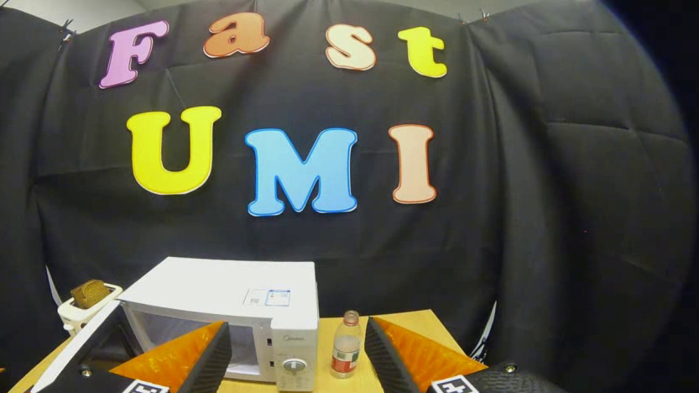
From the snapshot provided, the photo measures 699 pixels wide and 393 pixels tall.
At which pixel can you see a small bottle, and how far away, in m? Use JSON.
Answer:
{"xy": [346, 344], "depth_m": 0.468}

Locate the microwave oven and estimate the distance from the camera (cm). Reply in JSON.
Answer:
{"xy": [235, 308], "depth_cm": 40.3}

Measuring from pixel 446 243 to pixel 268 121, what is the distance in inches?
30.19

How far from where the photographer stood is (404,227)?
0.900 m

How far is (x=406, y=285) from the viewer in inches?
36.16

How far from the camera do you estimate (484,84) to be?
889mm

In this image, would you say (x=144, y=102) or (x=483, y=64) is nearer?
(x=144, y=102)

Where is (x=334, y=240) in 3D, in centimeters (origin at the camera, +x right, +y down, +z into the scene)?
(-4.6, 16.0, 84.9)

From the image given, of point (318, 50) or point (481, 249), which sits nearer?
point (318, 50)

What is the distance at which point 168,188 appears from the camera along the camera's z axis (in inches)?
26.97

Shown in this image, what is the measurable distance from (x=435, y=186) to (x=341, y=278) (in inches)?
18.95

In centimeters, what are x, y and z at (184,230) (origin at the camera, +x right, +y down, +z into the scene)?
(-51.2, 11.7, 71.6)

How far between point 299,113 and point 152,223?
620 mm

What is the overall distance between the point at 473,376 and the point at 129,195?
0.945 m

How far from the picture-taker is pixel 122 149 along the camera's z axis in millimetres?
623

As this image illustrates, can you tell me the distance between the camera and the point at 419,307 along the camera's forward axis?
3.093 feet

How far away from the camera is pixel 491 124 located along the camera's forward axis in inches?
35.07

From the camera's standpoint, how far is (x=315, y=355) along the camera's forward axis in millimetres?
397

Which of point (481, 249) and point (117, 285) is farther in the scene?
point (481, 249)
